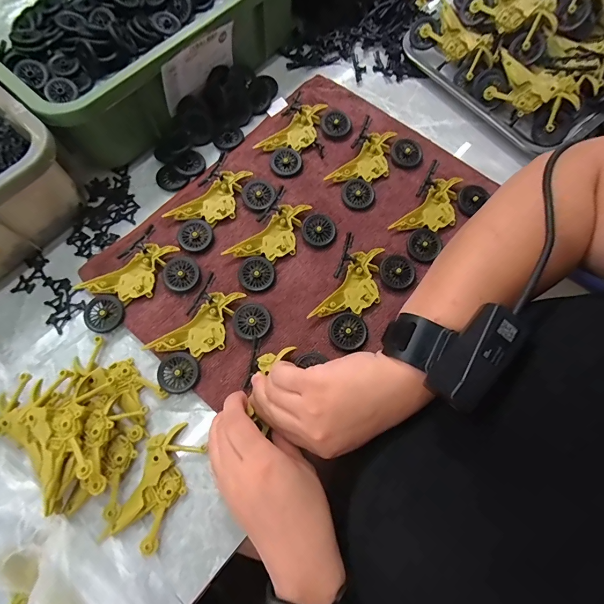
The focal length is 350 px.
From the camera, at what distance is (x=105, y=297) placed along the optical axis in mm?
352

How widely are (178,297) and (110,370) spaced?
9.4 cm

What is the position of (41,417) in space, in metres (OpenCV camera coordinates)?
(-0.215, 0.095, 0.289)

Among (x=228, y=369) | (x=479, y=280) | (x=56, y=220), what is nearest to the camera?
(x=479, y=280)

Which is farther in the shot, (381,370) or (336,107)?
(336,107)

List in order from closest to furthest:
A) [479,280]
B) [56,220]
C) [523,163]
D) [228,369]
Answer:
[479,280] < [228,369] < [56,220] < [523,163]

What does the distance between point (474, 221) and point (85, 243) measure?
390mm

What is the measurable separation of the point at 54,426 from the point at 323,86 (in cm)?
48.5

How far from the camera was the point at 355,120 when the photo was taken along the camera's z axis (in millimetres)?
439

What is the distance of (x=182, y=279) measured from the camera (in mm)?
362

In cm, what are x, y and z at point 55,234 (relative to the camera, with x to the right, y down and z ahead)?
(-27.4, -7.5, 38.9)

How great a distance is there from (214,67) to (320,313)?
327 millimetres

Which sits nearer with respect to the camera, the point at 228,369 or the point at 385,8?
the point at 228,369

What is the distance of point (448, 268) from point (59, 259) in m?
0.393

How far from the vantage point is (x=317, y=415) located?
0.832 feet

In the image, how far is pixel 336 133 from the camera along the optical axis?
431mm

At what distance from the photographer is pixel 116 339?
352 millimetres

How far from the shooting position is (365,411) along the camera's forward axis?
25.1 centimetres

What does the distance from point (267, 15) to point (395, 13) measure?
187 millimetres

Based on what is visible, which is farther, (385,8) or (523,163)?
(385,8)

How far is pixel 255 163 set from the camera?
417 mm

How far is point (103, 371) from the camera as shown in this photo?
33.1 centimetres

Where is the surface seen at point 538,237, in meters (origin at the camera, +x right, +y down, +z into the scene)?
(0.161, -0.044, 0.238)
